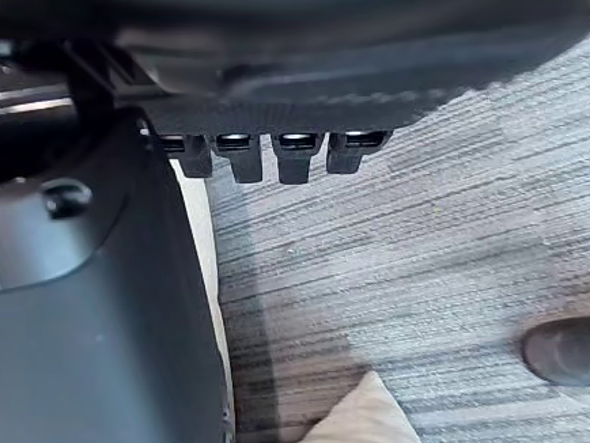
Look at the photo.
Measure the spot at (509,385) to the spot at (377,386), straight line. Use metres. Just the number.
0.142
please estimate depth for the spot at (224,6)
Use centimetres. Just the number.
4.2
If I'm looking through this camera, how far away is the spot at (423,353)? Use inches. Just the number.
20.3
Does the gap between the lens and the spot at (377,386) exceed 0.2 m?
Yes.
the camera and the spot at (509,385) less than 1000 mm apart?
Yes.
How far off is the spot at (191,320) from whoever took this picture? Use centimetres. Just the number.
6.4
